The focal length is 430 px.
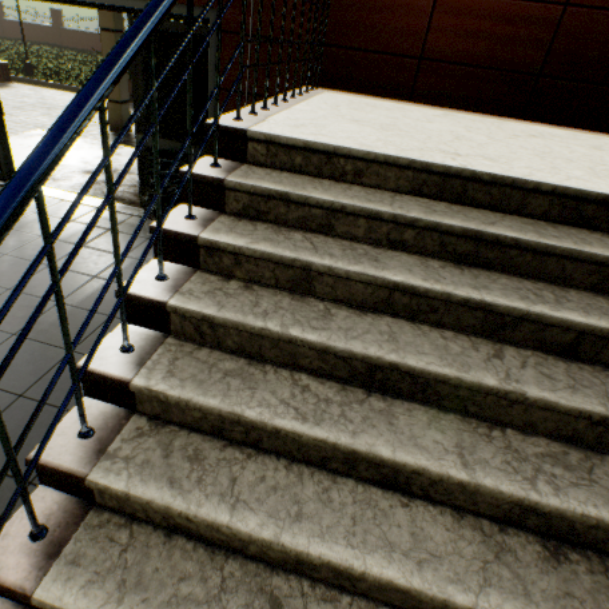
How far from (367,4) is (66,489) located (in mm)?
4228

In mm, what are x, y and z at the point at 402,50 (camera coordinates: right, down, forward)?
(867, -2272, 3886)

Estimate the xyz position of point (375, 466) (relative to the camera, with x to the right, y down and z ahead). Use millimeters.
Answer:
(244, 563, 1492)

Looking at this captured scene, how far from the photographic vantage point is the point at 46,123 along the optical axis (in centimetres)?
1093

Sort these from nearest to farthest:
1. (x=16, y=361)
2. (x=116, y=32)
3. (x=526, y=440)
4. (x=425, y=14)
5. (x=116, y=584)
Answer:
1. (x=116, y=584)
2. (x=526, y=440)
3. (x=16, y=361)
4. (x=425, y=14)
5. (x=116, y=32)

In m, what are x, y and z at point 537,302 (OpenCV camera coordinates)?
(0.92, -0.01, 1.75)

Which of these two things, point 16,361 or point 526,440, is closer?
point 526,440

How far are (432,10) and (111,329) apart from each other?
12.4 feet

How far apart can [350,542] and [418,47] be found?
13.2 ft

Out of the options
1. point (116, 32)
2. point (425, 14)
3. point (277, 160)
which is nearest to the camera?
point (277, 160)

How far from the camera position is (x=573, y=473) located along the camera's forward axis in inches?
58.7

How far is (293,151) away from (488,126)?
1989mm

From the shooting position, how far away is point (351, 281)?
1.81 m

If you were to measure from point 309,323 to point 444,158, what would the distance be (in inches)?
44.6

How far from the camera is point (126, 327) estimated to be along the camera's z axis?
1607 millimetres

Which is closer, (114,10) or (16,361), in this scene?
(16,361)

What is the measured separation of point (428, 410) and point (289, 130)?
61.0 inches

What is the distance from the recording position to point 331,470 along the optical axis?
1553 mm

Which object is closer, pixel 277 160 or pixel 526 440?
pixel 526 440

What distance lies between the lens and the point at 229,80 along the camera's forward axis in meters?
4.31

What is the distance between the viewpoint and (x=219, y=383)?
1.59 m

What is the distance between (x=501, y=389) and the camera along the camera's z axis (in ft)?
5.06

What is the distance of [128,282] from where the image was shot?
1561 mm
